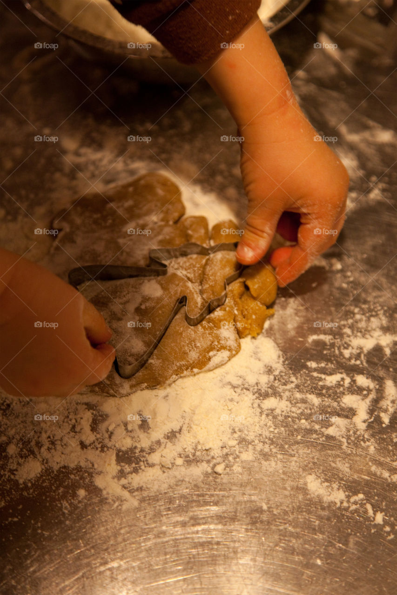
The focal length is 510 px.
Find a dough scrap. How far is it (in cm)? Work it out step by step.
Position in the image: (160, 293)
Endpoints: (87, 196), (226, 360)
Size in the image = √((226 − 87)² + (360 − 196)²) = 215 px
True size ≈ 12.2 cm
Distance = focal length × true size / size in the image = 510 × 12.2 / 215 = 28.9 cm
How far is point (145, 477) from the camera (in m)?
0.27
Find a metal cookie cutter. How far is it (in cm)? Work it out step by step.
Position in the image: (157, 272)
Endpoints: (74, 287), (241, 266)
Size in the image = √((241 − 74)² + (287 − 266)²) = 168 px
True size ≈ 9.7 cm
Distance = focal length × true size / size in the image = 510 × 9.7 / 168 = 29.4 cm
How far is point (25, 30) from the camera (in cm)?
39.1
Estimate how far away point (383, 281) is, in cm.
31.2
